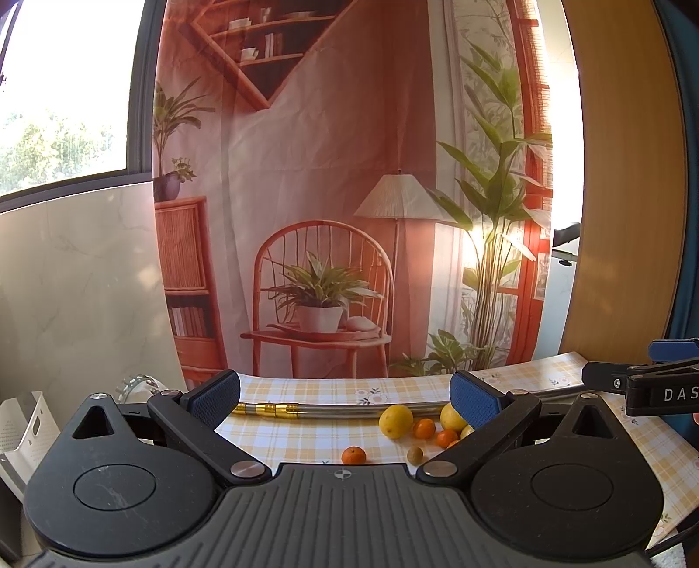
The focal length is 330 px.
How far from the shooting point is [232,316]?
0.98 m

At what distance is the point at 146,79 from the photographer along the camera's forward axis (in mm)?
946

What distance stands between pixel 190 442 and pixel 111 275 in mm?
1265

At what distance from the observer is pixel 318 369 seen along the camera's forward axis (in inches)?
40.41

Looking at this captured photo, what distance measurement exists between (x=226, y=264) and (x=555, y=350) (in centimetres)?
114.6

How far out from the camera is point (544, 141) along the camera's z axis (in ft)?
2.46

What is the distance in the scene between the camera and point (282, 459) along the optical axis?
473 mm

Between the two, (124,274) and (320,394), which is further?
(124,274)

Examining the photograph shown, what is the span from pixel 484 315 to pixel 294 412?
0.65 meters

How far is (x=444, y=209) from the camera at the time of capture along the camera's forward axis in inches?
33.23

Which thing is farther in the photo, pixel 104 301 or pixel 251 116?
pixel 104 301

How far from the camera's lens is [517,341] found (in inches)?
37.00

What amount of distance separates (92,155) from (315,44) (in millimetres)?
1045

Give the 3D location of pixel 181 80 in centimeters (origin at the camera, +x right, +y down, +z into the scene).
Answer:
(-49.6, -65.8, 75.2)

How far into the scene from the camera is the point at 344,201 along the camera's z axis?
85.5cm

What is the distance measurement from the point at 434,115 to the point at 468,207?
273 millimetres

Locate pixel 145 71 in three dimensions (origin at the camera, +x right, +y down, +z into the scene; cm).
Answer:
(-82.0, -92.9, 93.0)

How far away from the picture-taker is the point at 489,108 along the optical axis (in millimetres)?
740

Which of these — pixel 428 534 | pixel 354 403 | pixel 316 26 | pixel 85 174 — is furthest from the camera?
pixel 85 174

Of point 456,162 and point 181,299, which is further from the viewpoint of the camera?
point 181,299

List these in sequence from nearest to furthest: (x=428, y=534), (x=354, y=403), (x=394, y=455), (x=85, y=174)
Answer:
(x=428, y=534) < (x=394, y=455) < (x=354, y=403) < (x=85, y=174)

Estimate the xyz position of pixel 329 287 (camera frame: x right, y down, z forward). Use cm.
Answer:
(-4.0, -2.2, 93.8)

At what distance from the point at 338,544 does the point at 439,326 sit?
96.7 cm
